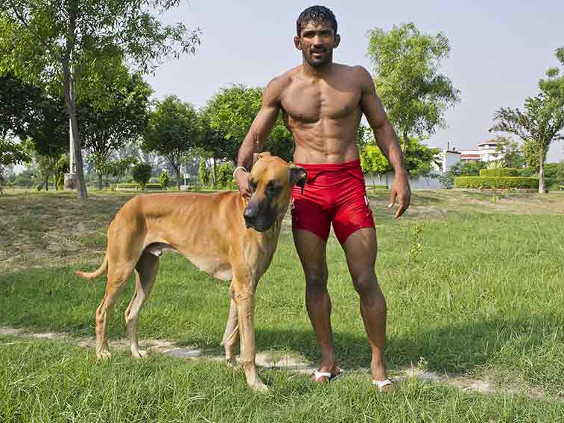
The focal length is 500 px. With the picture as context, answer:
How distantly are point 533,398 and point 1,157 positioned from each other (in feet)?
52.2

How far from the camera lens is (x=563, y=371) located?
13.8 feet

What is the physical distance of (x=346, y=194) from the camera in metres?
3.90

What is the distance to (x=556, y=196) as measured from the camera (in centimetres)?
3557

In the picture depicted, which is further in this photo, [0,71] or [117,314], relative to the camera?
[0,71]

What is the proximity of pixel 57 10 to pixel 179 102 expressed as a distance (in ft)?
105

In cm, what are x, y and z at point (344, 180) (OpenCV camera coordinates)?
(48, -24, 389)

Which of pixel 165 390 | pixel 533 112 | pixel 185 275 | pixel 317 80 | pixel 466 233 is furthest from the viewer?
pixel 533 112

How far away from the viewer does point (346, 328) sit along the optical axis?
17.8ft

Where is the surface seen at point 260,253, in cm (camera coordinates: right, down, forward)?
(-17, 32, 384)

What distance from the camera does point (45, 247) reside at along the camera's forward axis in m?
10.5

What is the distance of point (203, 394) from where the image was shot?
3.30m

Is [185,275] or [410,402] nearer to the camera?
[410,402]

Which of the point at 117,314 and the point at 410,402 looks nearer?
the point at 410,402

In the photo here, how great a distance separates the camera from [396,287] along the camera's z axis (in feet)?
23.3

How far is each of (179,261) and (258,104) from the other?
2921 cm

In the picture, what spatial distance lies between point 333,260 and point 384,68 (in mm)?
22303

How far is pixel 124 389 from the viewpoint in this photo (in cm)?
331

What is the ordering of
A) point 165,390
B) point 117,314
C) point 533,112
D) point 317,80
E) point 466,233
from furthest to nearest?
point 533,112, point 466,233, point 117,314, point 317,80, point 165,390

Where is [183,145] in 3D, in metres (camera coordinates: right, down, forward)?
(-8.89, -5.96, 45.16)

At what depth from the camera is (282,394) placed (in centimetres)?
360

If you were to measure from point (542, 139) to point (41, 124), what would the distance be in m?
35.0

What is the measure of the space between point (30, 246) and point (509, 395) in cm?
973
